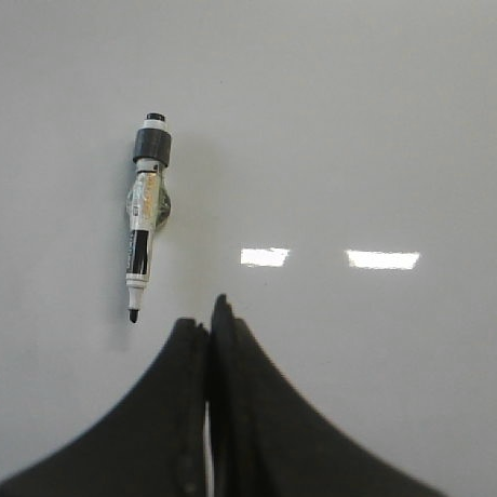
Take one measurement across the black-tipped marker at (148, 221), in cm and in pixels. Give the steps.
Physical size: about 11.3 cm
Edges: (147, 282), (150, 114)
Size in pixels = sqrt((150 - 147)^2 + (282 - 114)^2) = 168 px
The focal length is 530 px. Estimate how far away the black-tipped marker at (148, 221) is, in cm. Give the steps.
Depth = focal length * physical size / size in pixels = 530 * 11.3 / 168 = 35.6 cm
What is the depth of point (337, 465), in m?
0.065
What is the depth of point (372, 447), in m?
0.347
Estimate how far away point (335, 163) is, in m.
0.377
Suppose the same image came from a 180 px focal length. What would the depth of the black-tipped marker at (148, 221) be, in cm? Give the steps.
Depth = focal length * physical size / size in pixels = 180 * 11.3 / 168 = 12.1 cm
